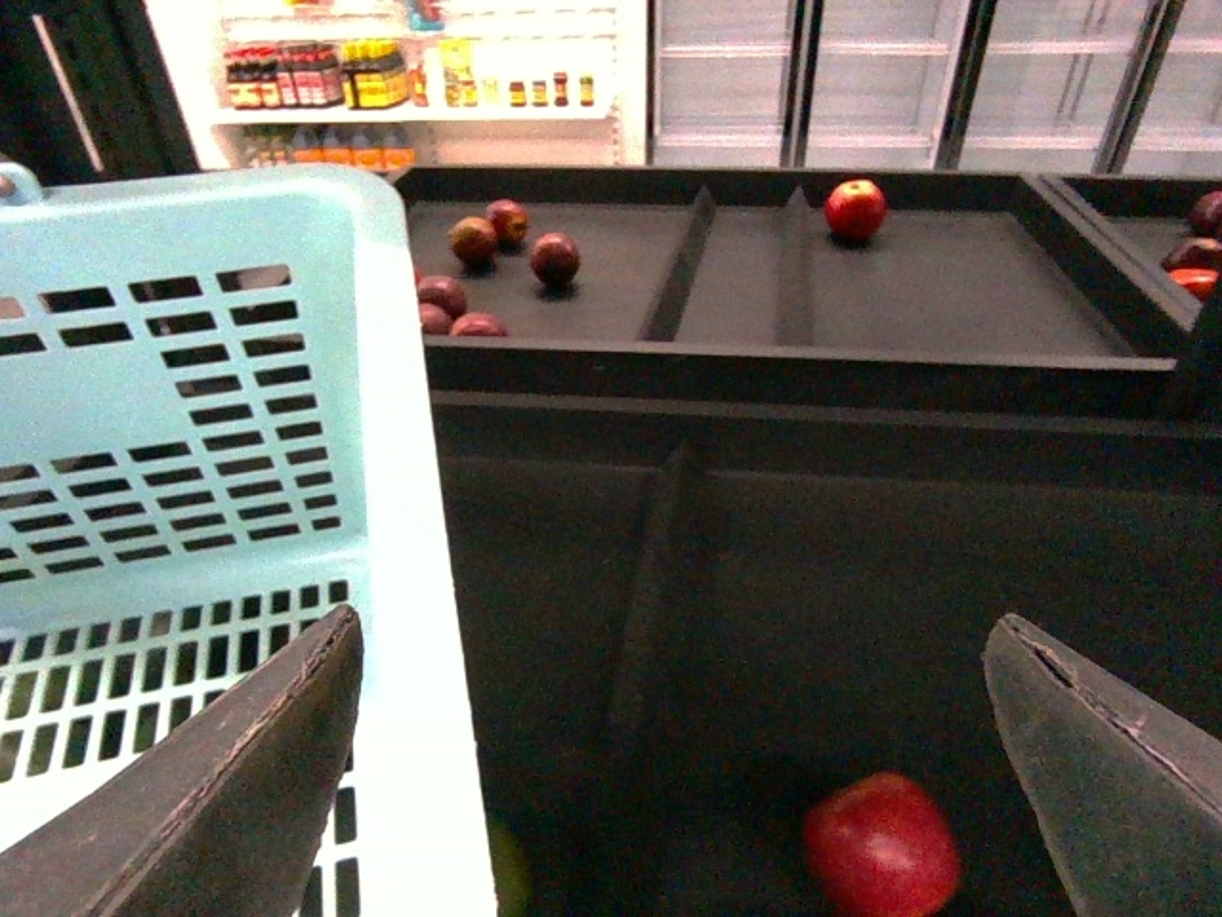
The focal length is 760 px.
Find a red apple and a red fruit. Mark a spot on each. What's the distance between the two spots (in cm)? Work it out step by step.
Red apple: pixel (554, 256), depth ≈ 107.6 cm
Red fruit: pixel (905, 864), depth ≈ 39.0 cm
Difference in the image plane ≈ 55.4 cm
Depth difference = 107.6 − 39.0 = 68.6 cm
Straight-line distance = √(difference in the image plane² + depth difference²) = √(55.4² + 68.6²) = 88.2 cm
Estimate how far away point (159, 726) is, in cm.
32.2
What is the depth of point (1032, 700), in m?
0.090
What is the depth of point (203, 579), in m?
0.363
